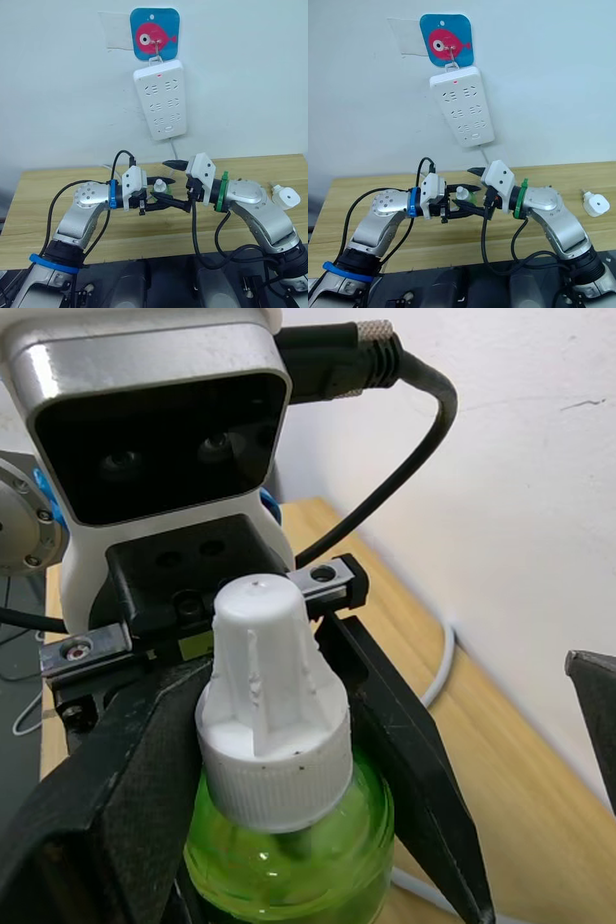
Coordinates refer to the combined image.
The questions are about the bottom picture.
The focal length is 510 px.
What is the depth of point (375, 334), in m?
0.107
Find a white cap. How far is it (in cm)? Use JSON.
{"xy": [272, 698], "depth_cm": 8.4}
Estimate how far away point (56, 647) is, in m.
0.120
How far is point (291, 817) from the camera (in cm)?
8.7
